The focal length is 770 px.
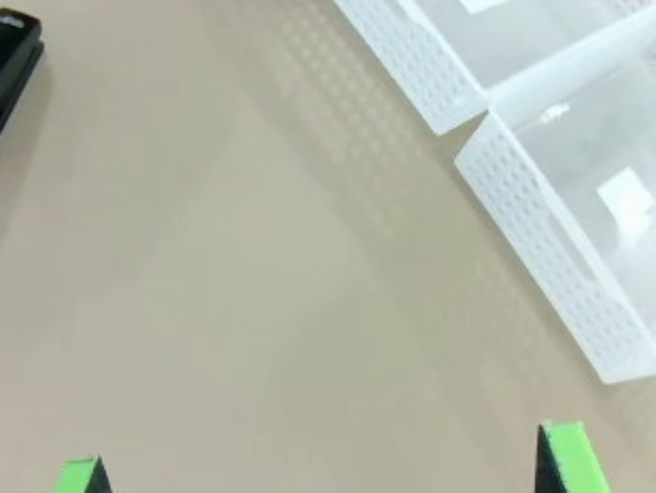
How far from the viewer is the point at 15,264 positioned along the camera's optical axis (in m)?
0.41

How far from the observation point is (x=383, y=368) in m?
0.47

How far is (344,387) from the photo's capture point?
0.46m

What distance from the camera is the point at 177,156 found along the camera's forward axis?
475 mm

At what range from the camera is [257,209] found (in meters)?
0.48

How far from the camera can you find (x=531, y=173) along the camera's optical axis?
47.4cm

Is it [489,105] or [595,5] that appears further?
[595,5]

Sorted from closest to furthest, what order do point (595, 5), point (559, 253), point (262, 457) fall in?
point (262, 457), point (559, 253), point (595, 5)

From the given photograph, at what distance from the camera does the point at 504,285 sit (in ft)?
1.71

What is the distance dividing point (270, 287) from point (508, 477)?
195 mm

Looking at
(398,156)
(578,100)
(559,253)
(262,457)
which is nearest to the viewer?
(262,457)

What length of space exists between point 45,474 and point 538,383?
31.9cm

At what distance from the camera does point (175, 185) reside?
1.532 feet

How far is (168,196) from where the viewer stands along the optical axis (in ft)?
1.52

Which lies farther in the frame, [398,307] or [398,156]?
[398,156]

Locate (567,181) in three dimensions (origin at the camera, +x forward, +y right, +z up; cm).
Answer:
(57.5, 18.6, 4.9)

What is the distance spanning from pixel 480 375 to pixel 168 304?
20.5 cm

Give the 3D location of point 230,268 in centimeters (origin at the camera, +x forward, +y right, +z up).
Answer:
(45.9, -5.8, -1.3)

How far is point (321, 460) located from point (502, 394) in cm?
13.3

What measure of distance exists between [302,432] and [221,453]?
4.9 cm

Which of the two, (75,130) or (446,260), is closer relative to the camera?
(75,130)

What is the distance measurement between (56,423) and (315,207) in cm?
21.1

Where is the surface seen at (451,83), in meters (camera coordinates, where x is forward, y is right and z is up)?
(0.501, 0.083, 0.107)
